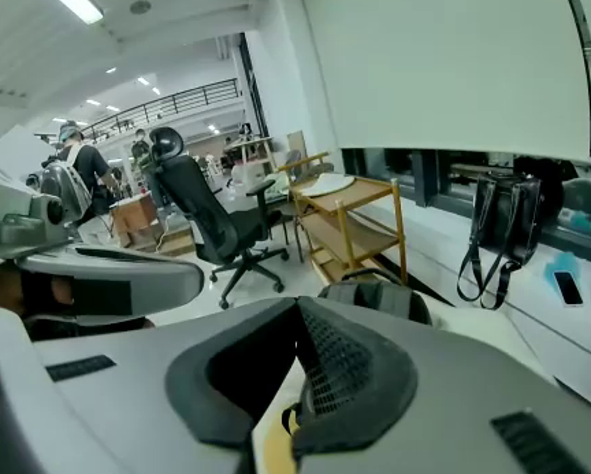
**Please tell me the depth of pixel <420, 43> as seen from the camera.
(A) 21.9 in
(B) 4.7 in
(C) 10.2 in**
A

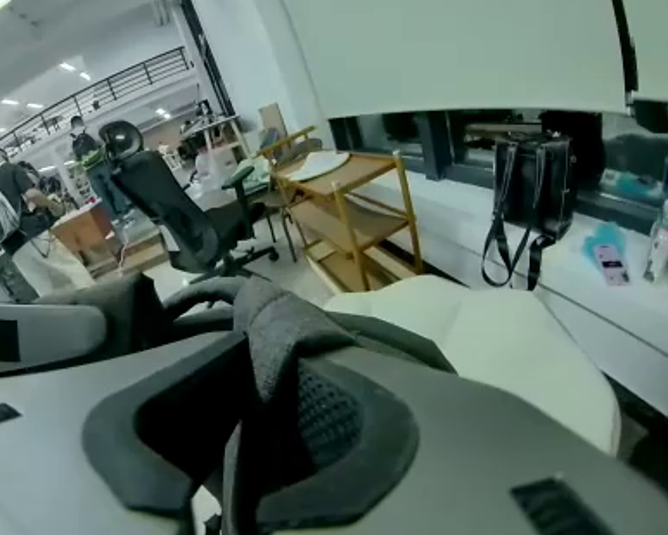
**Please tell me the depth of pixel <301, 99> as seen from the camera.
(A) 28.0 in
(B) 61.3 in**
B

